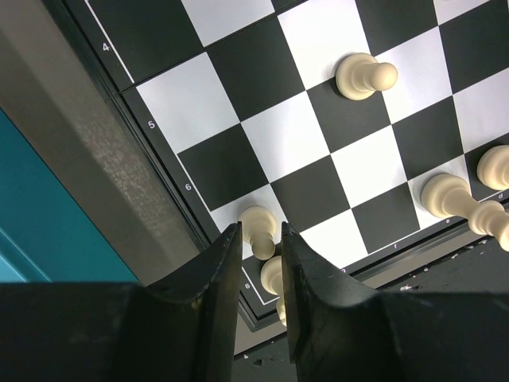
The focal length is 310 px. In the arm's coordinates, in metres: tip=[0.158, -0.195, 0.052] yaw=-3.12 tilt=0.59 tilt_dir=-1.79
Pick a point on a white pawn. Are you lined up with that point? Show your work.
White pawn: pixel (271, 274)
Where the gripper would land: (260, 231)
Error right in the image ≈ 0.008 m
Error up in the image ≈ -0.033 m
Image right, in the arm's axes = (cos(yaw), sin(yaw)) = (cos(-3.12), sin(-3.12)) = (-1.000, -0.022)
Image up, in the arm's axes = (-sin(yaw), cos(yaw)) = (0.022, -1.000)
Move = error right × image right + error up × image up = 0.008 × (-1.000, -0.022) + (-0.033) × (0.022, -1.000) = (-0.009, 0.033) m
Target = tip + move = (0.158, -0.195) + (-0.009, 0.033) = (0.149, -0.162) m
Distance to move = √((-0.009)² + 0.033²) = 0.034 m
Lined up (within 0.02 m)? 0.034 ≥ 0.02, so no
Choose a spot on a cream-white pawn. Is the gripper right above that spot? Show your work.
Cream-white pawn: pixel (361, 76)
Where the gripper would land: (260, 231)
Error right in the image ≈ 0.046 m
Error up in the image ≈ 0.070 m
Image right, in the arm's axes = (cos(yaw), sin(yaw)) = (cos(-3.12), sin(-3.12)) = (-1.000, -0.022)
Image up, in the arm's axes = (-sin(yaw), cos(yaw)) = (0.022, -1.000)
Move = error right × image right + error up × image up = 0.046 × (-1.000, -0.022) + 0.070 × (0.022, -1.000) = (-0.044, -0.071) m
Target = tip + move = (0.158, -0.195) + (-0.044, -0.071) = (0.114, -0.266) m
Distance to move = √((-0.044)² + (-0.071)²) = 0.084 m
Lined up (within 0.02 m)? 0.084 ≥ 0.02, so no
